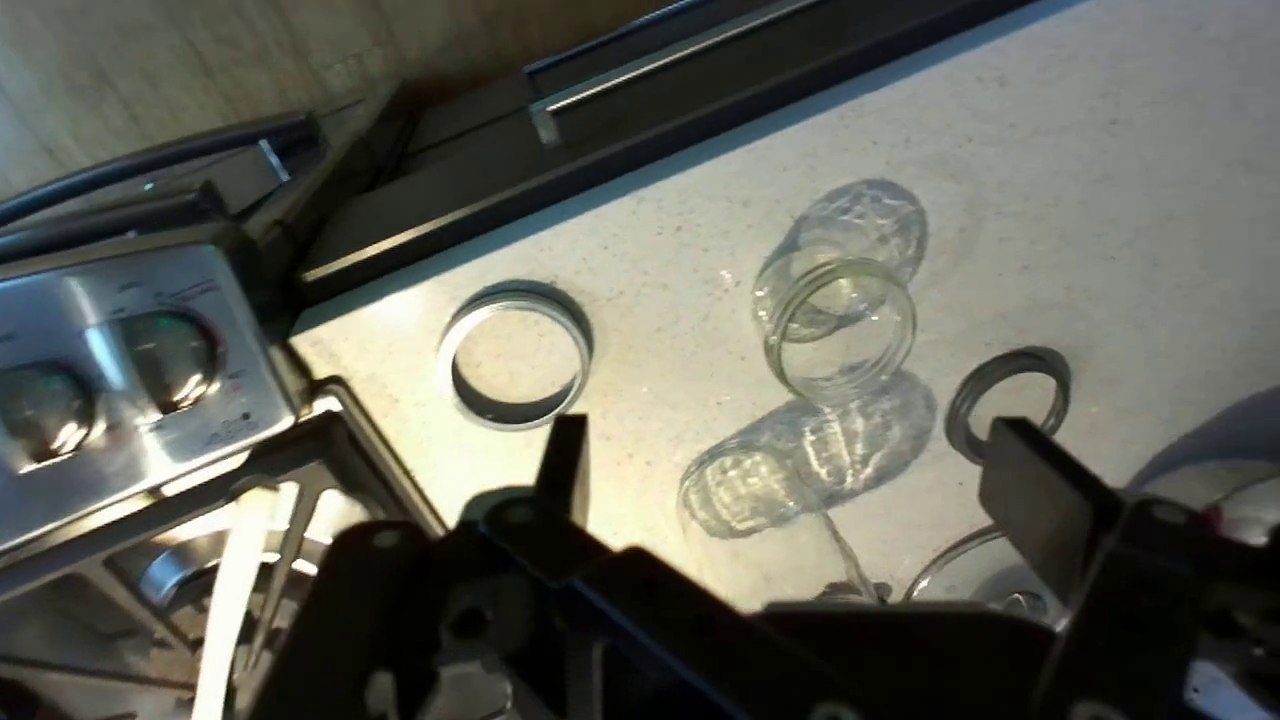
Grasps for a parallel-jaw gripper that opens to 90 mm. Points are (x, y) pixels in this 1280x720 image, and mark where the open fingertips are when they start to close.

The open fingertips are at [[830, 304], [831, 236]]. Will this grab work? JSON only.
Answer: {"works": true}

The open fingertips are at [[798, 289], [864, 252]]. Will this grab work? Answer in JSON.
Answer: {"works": false, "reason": "too_narrow"}

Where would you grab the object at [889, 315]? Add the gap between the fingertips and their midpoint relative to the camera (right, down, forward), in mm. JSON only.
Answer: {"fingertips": [[850, 309], [901, 260]], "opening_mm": 41, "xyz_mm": [141, -47, 449]}

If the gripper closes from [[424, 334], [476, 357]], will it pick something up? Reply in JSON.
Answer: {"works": true}

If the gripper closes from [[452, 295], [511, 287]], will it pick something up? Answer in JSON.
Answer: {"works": false, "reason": "finger_hits_object"}

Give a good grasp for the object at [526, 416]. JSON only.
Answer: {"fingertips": [[418, 366], [475, 359]]}

